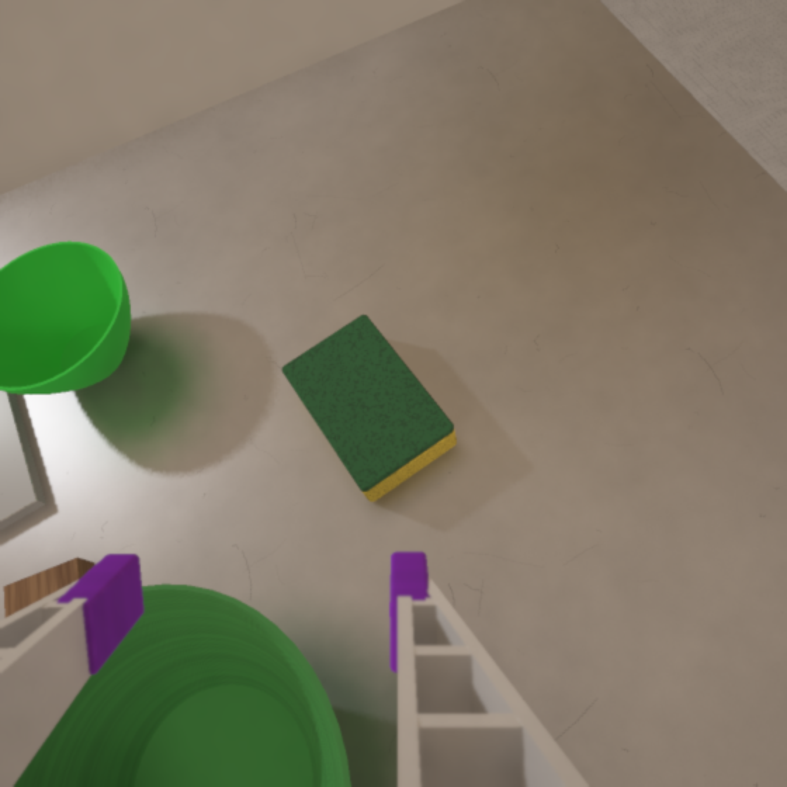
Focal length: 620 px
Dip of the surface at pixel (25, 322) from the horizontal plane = 59°
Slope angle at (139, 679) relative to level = 63°
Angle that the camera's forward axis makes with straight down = 27°
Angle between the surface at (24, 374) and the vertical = 32°
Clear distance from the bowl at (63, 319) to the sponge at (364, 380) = 11 centimetres
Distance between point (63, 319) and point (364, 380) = 25 centimetres
